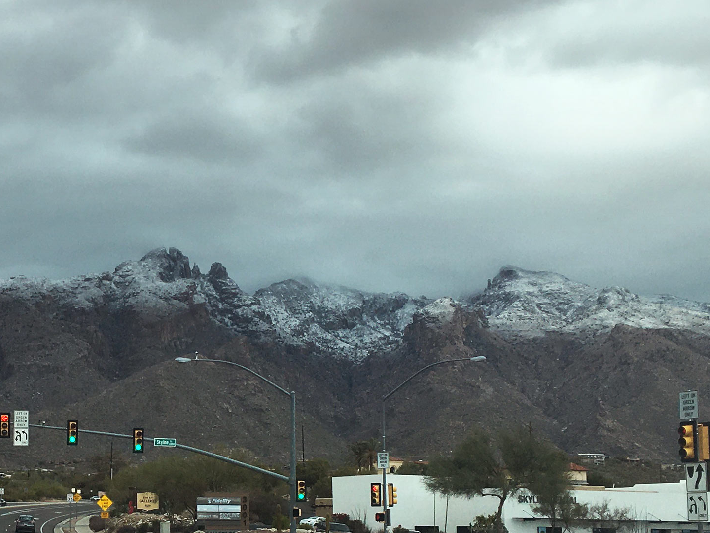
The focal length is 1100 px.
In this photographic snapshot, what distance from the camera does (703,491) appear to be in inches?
1216

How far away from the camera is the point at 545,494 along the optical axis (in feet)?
256

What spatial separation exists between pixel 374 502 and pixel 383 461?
12.1ft

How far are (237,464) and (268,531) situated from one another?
31.1 metres

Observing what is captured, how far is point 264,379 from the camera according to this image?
48.4 meters

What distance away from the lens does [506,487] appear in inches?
3136

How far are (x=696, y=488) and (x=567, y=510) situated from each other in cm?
4836

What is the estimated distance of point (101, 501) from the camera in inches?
2755

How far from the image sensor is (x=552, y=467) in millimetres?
78901

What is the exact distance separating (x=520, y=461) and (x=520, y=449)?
89cm

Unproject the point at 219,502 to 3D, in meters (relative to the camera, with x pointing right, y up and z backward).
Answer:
(-8.60, -14.93, -69.67)

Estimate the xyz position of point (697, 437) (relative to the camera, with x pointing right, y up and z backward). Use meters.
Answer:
(9.64, -4.79, -31.00)

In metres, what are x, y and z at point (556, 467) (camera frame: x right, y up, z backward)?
(14.45, -14.42, -79.03)

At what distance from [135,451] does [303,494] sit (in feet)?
25.7

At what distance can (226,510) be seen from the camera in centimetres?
6974

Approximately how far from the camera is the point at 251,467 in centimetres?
4830

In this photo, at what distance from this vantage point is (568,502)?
7822cm
